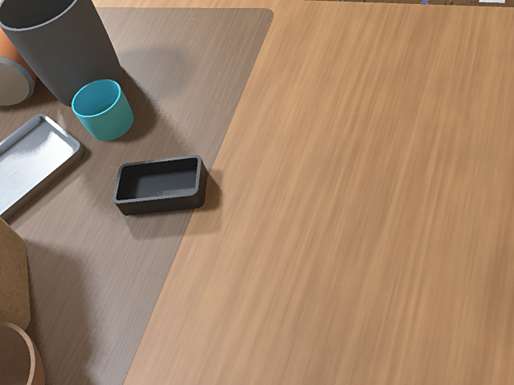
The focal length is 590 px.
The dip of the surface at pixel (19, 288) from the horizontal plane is 90°.
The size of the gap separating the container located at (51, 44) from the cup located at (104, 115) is 1.1 centimetres.
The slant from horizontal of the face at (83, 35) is 89°.
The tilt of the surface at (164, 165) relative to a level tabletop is 89°.
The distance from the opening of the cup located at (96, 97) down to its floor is 2.9 centimetres.
